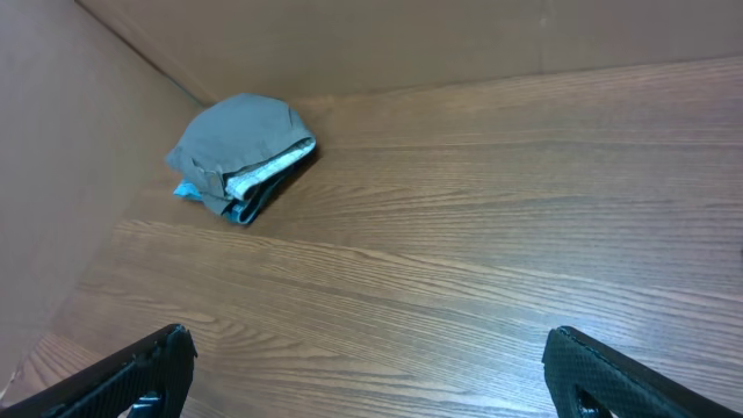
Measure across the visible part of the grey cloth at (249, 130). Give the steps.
Physical span ≈ 24.9 cm
Edge pixels: (190, 181), (283, 102)
Span in pixels = sqrt((283 - 190)^2 + (181 - 102)^2) = 122 px
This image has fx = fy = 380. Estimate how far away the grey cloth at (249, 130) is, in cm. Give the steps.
Distance = focal length * physical span / span in pixels = 380 * 24.9 / 122 = 77.6 cm
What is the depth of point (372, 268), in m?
0.586
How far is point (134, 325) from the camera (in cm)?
72.3
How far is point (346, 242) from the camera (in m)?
0.632
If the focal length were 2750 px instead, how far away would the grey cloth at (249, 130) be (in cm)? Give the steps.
Distance = focal length * physical span / span in pixels = 2750 * 24.9 / 122 = 561.3 cm
